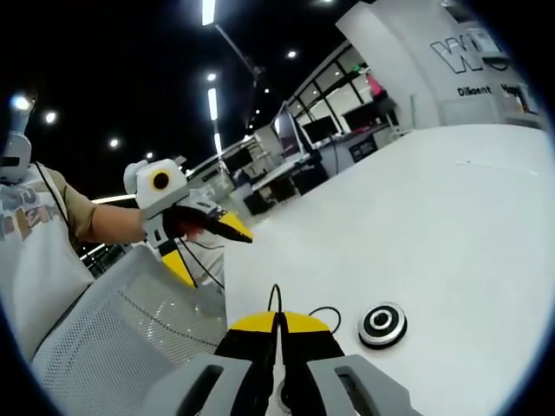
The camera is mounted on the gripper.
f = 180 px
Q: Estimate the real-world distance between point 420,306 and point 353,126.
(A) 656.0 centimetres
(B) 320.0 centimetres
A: (B)
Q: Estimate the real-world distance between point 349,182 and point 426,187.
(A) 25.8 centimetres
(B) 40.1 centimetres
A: (A)
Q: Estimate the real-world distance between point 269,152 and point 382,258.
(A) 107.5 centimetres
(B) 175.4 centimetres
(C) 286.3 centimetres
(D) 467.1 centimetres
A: (D)
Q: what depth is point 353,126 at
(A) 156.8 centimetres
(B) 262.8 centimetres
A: (B)
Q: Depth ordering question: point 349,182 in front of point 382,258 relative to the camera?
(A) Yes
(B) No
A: (B)
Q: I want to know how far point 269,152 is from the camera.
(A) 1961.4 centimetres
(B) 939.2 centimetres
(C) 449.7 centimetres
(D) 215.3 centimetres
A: (C)
